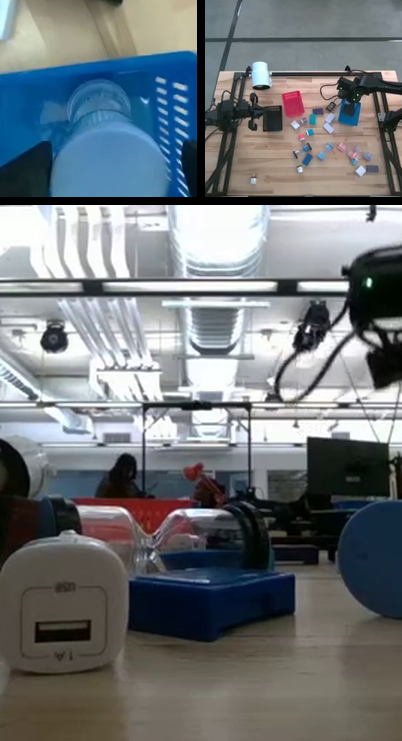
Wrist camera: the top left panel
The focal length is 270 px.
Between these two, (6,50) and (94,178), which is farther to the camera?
(6,50)

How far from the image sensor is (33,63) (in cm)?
18.8

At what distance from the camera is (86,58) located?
0.618 ft

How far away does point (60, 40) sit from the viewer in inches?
7.29

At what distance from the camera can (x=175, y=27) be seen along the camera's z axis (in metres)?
0.186

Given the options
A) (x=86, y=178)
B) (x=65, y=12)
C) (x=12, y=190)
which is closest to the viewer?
(x=12, y=190)

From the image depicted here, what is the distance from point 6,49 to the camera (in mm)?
185

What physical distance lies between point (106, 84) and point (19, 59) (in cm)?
6.3

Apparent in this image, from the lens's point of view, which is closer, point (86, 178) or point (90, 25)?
point (86, 178)

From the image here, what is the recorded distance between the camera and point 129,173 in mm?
96

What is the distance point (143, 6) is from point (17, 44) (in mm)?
89

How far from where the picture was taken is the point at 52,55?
18.7 centimetres

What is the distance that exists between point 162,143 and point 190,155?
89mm

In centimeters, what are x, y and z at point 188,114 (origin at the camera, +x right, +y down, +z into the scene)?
(4.9, 0.9, 14.8)

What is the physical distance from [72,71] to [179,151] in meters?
0.084

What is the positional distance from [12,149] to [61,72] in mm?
95

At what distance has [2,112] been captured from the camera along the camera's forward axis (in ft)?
0.630

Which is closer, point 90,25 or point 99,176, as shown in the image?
point 99,176

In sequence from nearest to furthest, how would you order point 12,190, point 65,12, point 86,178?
point 12,190, point 86,178, point 65,12

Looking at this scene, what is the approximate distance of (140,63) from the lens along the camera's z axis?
132mm

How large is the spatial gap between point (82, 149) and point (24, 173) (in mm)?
23

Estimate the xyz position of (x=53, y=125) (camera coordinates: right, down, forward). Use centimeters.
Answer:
(-3.2, 2.0, 19.6)

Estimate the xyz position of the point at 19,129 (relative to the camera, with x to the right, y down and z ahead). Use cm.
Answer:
(-5.8, 2.2, 19.5)
